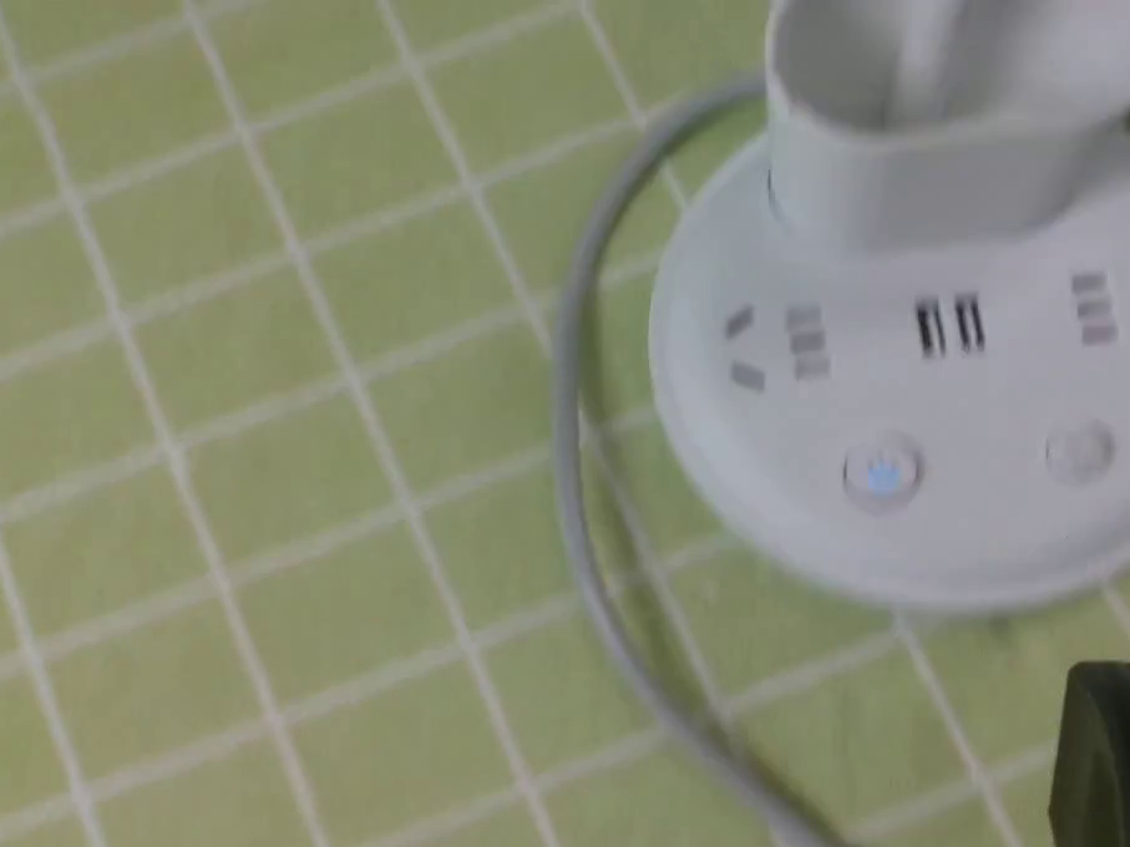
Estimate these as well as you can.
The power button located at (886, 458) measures 16 mm across.
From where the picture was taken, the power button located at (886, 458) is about 239 mm away.
